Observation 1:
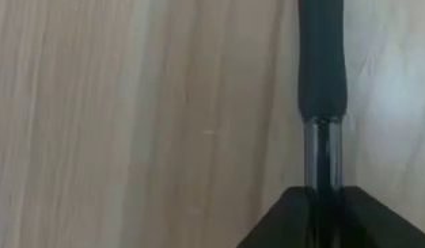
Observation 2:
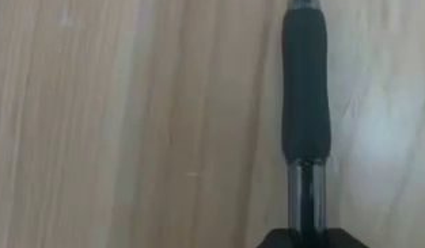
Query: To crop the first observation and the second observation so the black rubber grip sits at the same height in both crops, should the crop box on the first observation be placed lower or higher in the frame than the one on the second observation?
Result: higher
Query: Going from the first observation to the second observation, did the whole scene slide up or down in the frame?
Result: down
